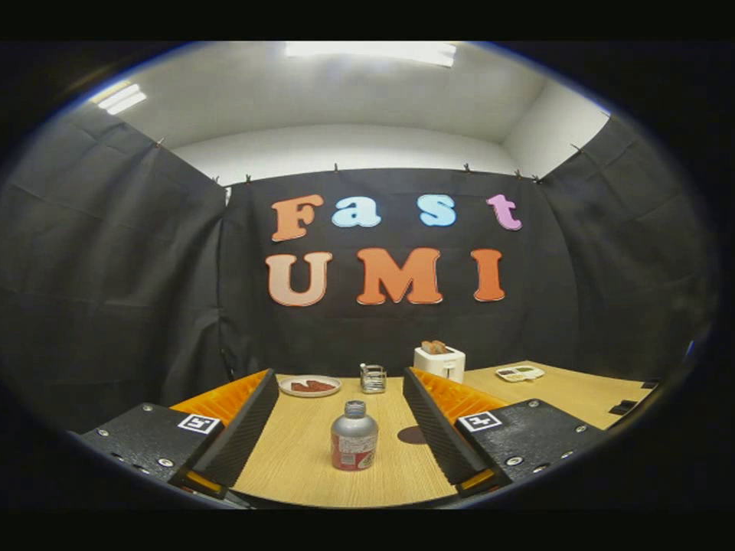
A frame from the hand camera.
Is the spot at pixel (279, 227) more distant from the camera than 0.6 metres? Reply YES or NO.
YES

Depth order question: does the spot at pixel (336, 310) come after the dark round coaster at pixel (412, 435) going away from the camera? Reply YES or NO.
YES

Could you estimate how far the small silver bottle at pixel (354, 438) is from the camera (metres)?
It's roughly 0.31 metres from the lens.

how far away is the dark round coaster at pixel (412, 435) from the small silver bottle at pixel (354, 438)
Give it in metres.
About 0.21 metres.

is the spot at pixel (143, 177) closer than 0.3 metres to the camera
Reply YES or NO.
NO

